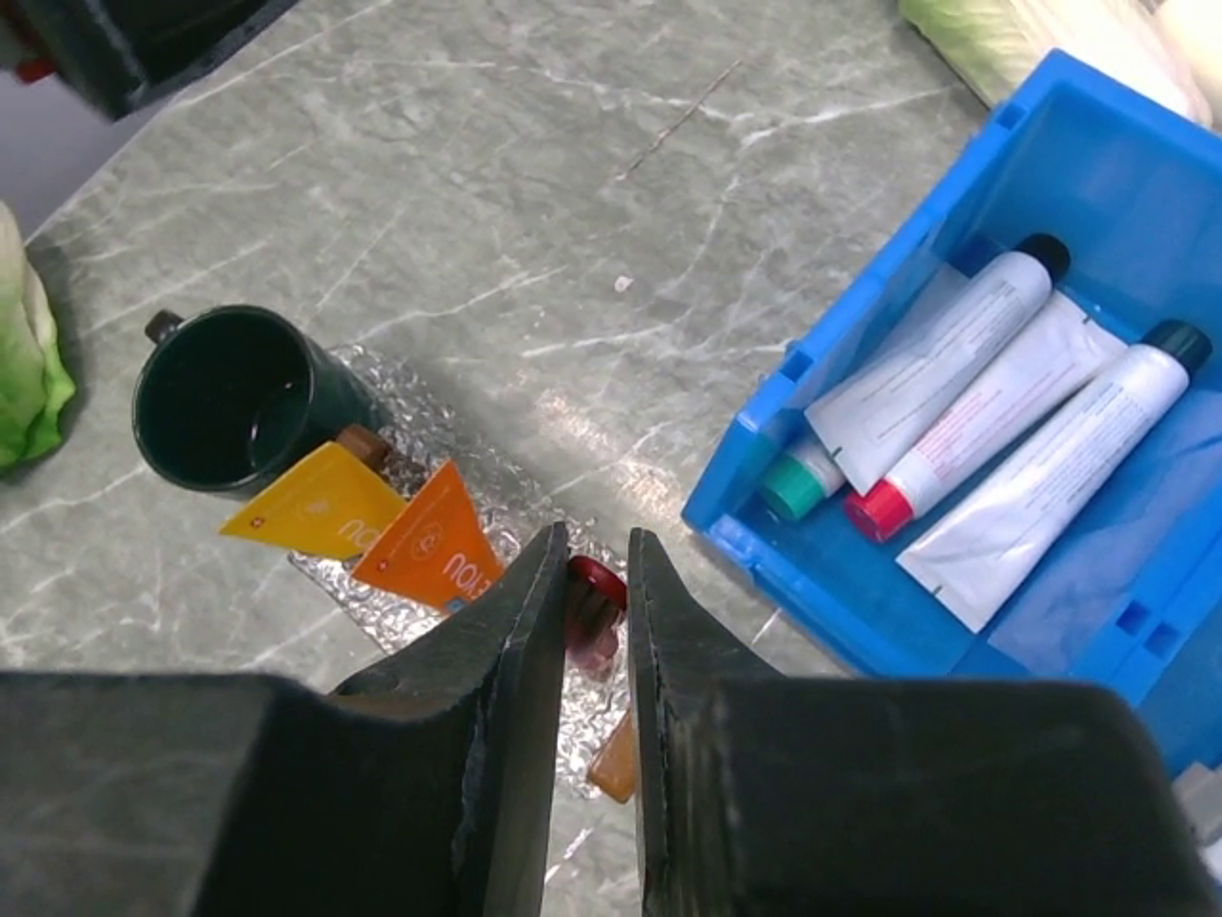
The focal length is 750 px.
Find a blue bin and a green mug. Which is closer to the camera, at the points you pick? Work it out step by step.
Blue bin: at (1079, 161), depth: about 31.9 cm
Green mug: at (239, 396), depth: about 39.8 cm
Compare the depths: 31.9 < 39.8
Closer: blue bin
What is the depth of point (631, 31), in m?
0.462
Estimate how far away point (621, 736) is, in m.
0.289
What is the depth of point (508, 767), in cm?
7.3
